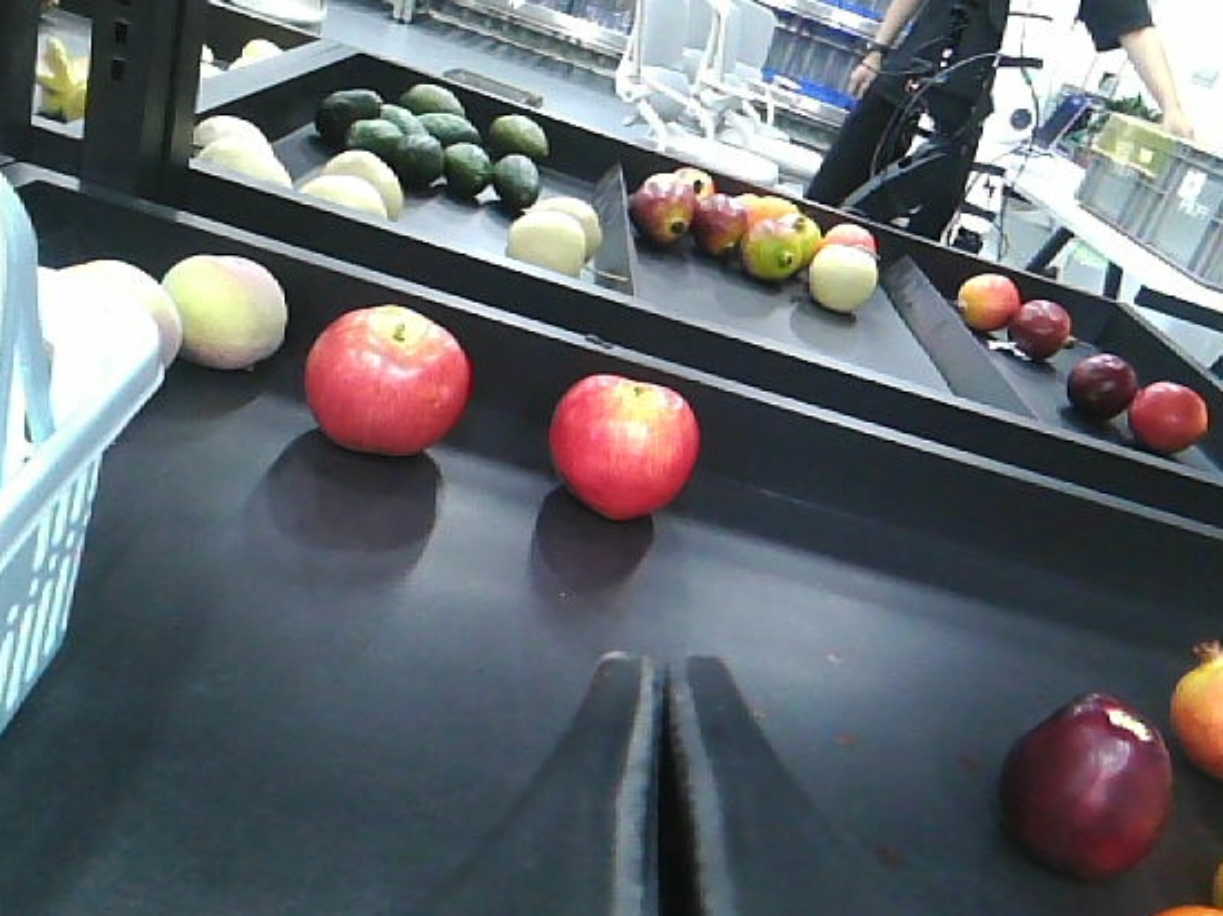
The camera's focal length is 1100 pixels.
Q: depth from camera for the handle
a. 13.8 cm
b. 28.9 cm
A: b
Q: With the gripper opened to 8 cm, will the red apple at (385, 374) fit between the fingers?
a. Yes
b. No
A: b
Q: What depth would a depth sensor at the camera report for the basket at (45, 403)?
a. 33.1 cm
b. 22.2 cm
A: a
